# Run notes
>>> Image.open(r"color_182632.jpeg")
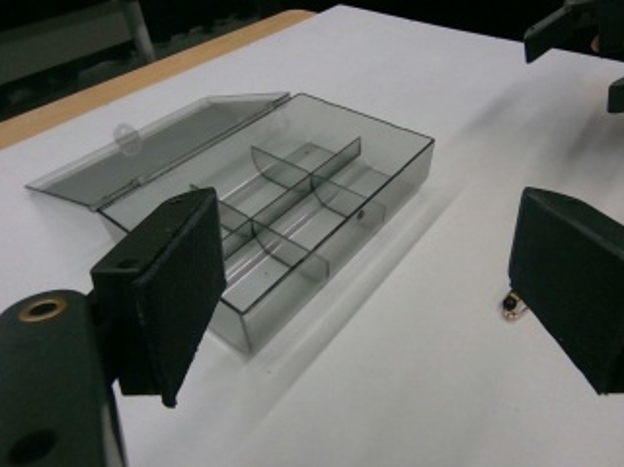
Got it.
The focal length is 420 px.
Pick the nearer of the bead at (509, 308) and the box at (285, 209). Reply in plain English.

Pretty sure it's the bead.

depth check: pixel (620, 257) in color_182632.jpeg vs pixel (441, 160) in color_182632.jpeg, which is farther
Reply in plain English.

My answer is pixel (441, 160) in color_182632.jpeg.

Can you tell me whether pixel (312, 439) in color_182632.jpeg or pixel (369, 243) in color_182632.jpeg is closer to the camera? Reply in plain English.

Pixel (312, 439) in color_182632.jpeg is closer to the camera.

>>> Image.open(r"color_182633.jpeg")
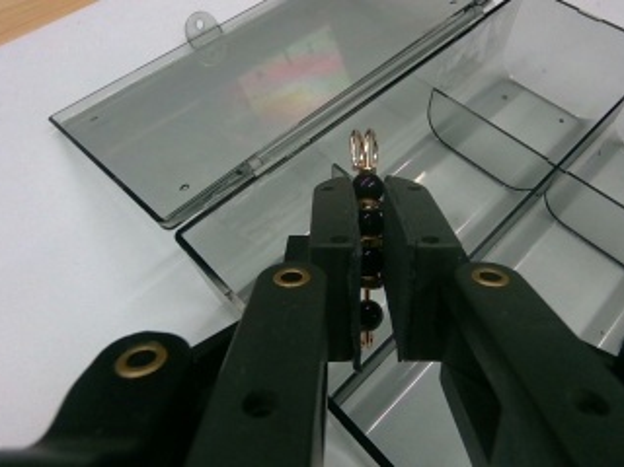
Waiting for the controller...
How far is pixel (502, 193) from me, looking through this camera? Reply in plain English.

About 17.4 cm from the camera.

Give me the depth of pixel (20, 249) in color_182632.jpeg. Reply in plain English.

Somewhere near 29.7 cm.

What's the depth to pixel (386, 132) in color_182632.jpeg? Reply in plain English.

The camera is 30.8 cm from pixel (386, 132) in color_182632.jpeg.

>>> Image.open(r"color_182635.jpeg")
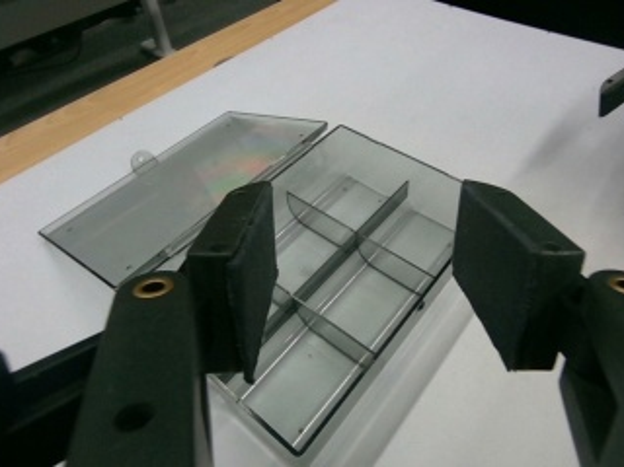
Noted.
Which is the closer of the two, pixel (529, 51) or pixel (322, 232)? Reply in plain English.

Closer: pixel (322, 232)

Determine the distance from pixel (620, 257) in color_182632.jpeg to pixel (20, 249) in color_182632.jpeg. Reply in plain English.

About 33.8 cm apart.

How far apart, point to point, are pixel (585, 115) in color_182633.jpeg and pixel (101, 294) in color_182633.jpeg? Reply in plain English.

About 22.5 cm, straight-line.

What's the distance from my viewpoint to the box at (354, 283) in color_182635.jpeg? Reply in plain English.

Maybe 26.8 cm.

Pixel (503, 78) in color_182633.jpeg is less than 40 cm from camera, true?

Yes

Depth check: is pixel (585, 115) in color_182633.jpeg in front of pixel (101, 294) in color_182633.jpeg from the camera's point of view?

No

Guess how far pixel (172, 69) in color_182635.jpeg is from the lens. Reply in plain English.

It's roughly 49.2 cm from the lens.

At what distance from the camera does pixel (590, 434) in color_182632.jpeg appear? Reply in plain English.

18.5 cm or so.

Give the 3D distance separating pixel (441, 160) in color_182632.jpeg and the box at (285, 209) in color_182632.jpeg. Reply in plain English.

That's roughly 14.2 cm.

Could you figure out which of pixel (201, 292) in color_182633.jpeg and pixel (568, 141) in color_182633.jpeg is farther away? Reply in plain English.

Pixel (568, 141) in color_182633.jpeg lies farther out.

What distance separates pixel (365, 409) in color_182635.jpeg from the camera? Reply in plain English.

Depth: 22.1 cm.

